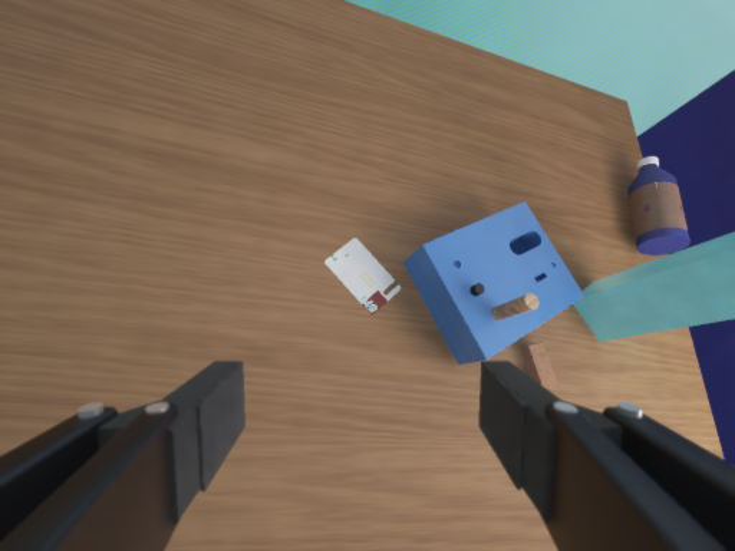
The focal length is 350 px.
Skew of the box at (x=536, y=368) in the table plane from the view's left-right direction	77 degrees
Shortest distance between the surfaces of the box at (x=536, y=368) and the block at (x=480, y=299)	0.9 in
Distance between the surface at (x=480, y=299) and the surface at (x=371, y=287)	5.0 in
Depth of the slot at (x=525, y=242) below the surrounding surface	1.3 in
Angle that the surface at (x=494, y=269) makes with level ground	0 degrees
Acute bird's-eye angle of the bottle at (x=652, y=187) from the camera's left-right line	81 degrees
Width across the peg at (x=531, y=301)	0.6 in
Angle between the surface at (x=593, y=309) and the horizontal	90 degrees
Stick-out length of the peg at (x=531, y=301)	2.2 in
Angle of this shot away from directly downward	26 degrees
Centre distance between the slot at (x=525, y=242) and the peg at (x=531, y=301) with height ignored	4.3 in
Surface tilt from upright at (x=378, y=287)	90 degrees
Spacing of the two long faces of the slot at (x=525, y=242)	0.8 in
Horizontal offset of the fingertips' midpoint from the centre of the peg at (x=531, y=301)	9.3 in
